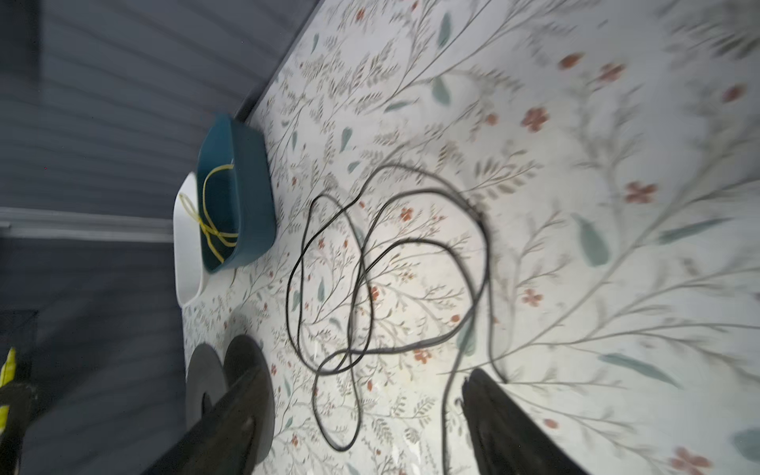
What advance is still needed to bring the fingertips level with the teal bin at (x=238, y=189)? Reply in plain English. In the gripper's forward direction, the gap from the tips to the teal bin at (x=238, y=189) measures 31.6 centimeters.
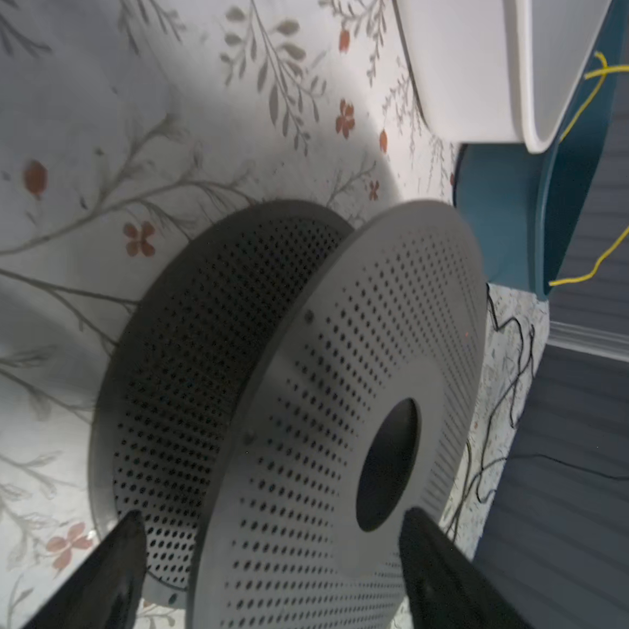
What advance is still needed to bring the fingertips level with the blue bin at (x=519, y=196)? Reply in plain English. In the gripper's forward direction, the gap from the tips to the blue bin at (x=519, y=196) measures 20.4 centimeters.
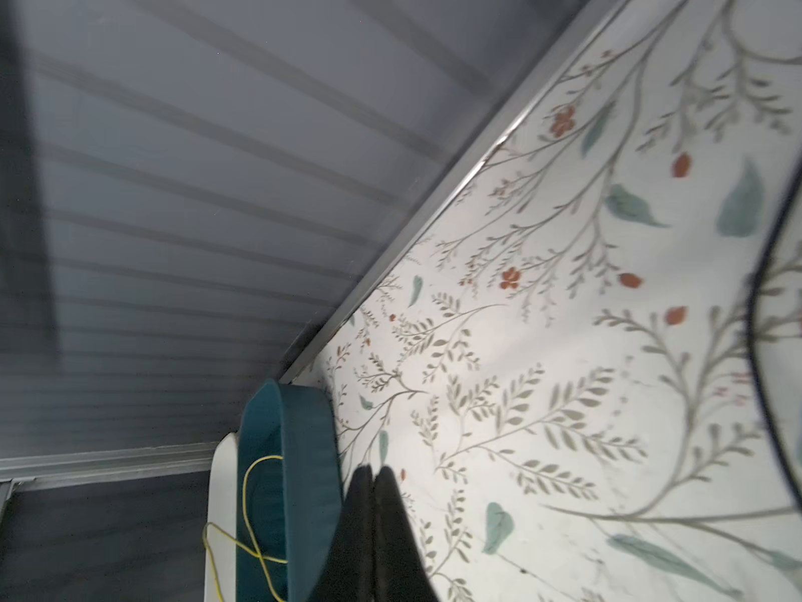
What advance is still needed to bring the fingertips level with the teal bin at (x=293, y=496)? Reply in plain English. In the gripper's forward direction, the gap from the tips to the teal bin at (x=293, y=496) measures 13.3 centimeters.
